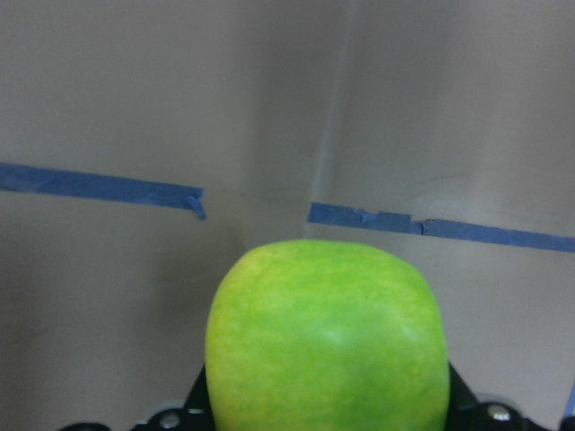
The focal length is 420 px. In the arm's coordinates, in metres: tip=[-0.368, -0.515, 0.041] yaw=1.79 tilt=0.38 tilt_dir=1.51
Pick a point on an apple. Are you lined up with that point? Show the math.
Apple: at (326, 338)
Spot straight below the gripper: (322, 366)
Gap right in the image ≈ -0.010 m
Gap up in the image ≈ 0.027 m
Image right, in the arm's axes = (cos(yaw), sin(yaw)) = (cos(1.79), sin(1.79)) = (-0.217, 0.976)
Image up, in the arm's axes = (-sin(yaw), cos(yaw)) = (-0.976, -0.217)
Move = gap right × image right + gap up × image up = -0.010 × (-0.217, 0.976) + 0.027 × (-0.976, -0.217) = (-0.024, -0.016) m
Goal = tip + move = (-0.368, -0.515) + (-0.024, -0.016) = (-0.392, -0.531) m
Distance to move = √((-0.024)² + (-0.016)²) = 0.029 m
Lined up (within 0.02 m)? 0.029 ≥ 0.02, so no
